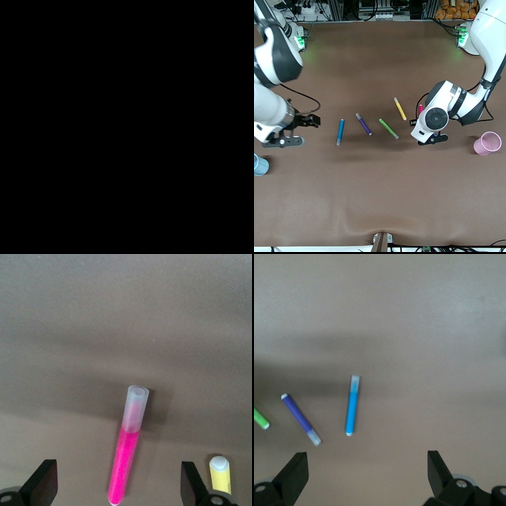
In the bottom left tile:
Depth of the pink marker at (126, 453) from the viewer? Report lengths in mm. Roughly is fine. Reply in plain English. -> Approximately 212 mm.
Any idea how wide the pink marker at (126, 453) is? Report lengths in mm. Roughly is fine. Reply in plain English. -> Probably around 16 mm.
